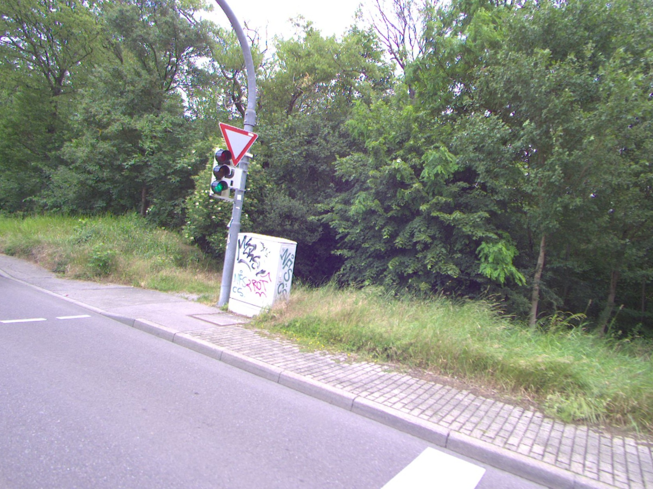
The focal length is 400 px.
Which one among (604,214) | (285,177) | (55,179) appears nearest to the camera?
(604,214)

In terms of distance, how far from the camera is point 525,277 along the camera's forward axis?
28.8 ft

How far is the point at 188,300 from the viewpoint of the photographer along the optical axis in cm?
884

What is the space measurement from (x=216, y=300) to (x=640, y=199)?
9.77 metres

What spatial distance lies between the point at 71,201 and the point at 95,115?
15.3ft

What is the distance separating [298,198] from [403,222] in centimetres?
398

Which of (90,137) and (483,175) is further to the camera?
(90,137)

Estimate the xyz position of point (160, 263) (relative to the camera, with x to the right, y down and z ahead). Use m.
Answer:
(-4.45, 0.49, 11.16)

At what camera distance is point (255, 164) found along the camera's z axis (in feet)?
41.7

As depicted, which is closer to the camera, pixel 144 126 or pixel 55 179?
pixel 144 126

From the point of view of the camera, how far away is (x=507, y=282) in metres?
8.60

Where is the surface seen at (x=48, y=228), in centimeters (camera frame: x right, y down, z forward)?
(-925, -49, 1406)

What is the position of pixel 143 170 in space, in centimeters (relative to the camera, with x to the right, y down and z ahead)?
(-690, -270, 1582)

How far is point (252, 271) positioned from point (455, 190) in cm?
492

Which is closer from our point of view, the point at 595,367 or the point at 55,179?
the point at 595,367

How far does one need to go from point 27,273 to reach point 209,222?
4435 millimetres

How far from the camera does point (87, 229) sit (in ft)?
38.9

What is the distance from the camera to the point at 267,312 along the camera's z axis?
7.18 metres

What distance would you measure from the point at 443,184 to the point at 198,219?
23.1 feet

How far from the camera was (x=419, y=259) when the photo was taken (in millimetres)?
10324

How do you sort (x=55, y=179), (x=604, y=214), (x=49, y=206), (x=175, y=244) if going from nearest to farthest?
(x=604, y=214) → (x=175, y=244) → (x=55, y=179) → (x=49, y=206)

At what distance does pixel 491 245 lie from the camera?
853 cm

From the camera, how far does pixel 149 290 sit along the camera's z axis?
9.61m
